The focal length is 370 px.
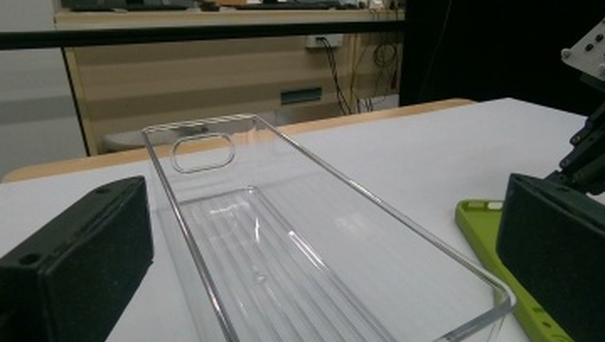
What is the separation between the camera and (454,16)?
137.0 cm

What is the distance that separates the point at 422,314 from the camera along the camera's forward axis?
7.19 inches

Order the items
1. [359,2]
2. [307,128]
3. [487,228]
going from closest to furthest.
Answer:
1. [487,228]
2. [307,128]
3. [359,2]

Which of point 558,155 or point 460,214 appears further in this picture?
point 558,155

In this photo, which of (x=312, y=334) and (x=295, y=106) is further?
(x=295, y=106)

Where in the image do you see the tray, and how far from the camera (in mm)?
(282, 268), 250 mm

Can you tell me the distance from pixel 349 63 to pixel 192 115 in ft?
2.486

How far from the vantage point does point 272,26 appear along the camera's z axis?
1150mm

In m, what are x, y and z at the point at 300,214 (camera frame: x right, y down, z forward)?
(-0.002, 0.034, 0.282)

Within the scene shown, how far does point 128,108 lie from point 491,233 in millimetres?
1342

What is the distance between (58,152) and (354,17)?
50.83 inches

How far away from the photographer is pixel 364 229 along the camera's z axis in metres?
0.209

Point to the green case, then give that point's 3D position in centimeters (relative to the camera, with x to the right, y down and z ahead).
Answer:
[531,312], at (12.8, 7.9, 21.0)

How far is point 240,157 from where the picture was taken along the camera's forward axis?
1.117 ft

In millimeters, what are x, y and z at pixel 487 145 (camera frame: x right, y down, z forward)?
(235, -32, 473)

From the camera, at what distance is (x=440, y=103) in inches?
28.11

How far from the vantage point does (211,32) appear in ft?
3.472

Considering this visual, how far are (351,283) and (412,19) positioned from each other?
1465mm

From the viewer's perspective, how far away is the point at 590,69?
0.252 meters
